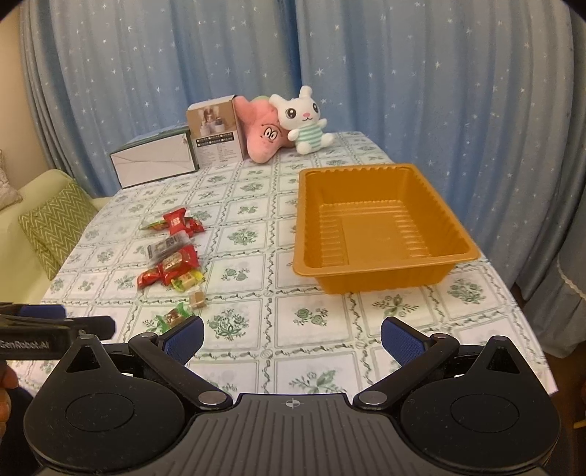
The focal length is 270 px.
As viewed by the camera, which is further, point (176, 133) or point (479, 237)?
point (479, 237)

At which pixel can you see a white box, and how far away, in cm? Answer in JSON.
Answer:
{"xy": [154, 161], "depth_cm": 68.6}

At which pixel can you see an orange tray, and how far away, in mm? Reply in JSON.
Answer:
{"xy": [381, 223], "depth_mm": 428}

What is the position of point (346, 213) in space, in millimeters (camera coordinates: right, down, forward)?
(94, -69, 460)

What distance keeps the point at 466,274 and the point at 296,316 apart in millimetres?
234

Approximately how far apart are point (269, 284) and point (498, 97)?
1011mm

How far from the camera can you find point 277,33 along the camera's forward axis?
642mm

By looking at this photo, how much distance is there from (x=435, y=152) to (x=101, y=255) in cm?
105.2

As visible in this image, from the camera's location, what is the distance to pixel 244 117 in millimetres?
671

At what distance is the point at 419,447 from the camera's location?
3.9 cm

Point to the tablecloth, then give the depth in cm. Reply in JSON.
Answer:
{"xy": [256, 341], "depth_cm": 29.2}

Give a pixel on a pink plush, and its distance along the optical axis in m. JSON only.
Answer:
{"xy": [262, 134], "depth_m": 0.679}

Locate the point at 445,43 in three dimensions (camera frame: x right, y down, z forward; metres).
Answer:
(0.490, -0.670, 0.576)

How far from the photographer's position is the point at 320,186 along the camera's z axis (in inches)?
18.76

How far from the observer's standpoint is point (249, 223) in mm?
477

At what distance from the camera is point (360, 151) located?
2.229 ft

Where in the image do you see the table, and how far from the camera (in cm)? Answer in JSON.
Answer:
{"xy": [256, 205], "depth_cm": 51.9}

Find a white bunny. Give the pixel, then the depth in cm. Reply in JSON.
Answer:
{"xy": [304, 121], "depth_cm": 64.6}

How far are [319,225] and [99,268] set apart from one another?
0.42 metres

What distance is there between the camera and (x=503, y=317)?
254mm

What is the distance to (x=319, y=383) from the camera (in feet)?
0.80

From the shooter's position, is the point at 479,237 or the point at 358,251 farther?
the point at 479,237

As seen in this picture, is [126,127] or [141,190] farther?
[126,127]
